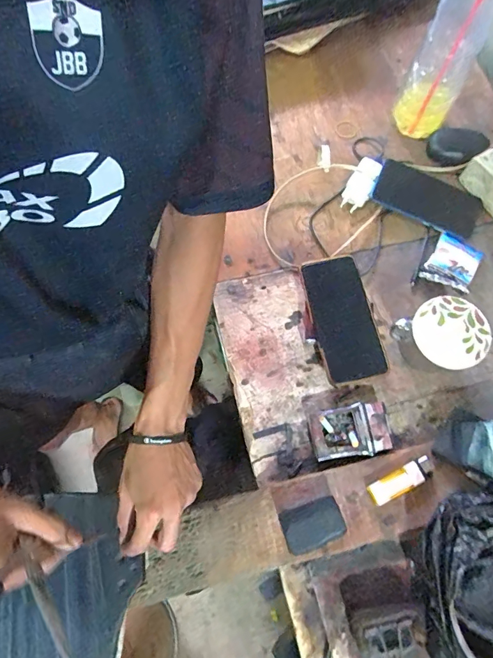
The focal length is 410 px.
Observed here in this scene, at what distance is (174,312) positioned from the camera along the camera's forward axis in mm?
424

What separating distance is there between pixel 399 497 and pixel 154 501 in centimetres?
28.6

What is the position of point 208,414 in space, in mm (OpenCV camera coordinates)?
(-59, 134, 639)

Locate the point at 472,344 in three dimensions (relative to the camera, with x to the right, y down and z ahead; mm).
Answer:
(264, 18, 477)

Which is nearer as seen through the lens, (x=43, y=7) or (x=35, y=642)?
(x=43, y=7)

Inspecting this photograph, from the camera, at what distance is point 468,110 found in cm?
66.3

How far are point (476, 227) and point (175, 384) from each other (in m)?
0.499

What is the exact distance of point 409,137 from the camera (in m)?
0.661

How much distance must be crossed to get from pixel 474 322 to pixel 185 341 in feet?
1.107

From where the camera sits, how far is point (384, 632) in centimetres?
43.0

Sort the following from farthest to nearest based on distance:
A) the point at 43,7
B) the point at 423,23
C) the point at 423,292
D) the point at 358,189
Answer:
the point at 423,23, the point at 358,189, the point at 423,292, the point at 43,7

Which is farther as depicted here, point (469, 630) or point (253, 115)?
point (469, 630)

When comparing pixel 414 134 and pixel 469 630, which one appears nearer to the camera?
pixel 469 630

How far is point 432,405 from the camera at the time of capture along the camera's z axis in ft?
1.717

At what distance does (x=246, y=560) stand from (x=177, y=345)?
0.853 feet

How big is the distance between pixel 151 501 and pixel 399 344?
1.203 feet

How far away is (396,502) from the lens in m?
0.488

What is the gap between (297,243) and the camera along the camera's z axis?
2.002 feet

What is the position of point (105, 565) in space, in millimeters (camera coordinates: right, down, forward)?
(-159, 267, 460)

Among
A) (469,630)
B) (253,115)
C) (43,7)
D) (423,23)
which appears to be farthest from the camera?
(423,23)

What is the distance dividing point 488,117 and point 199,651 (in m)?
1.437

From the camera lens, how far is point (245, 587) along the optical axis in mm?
1160

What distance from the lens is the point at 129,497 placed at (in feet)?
1.425
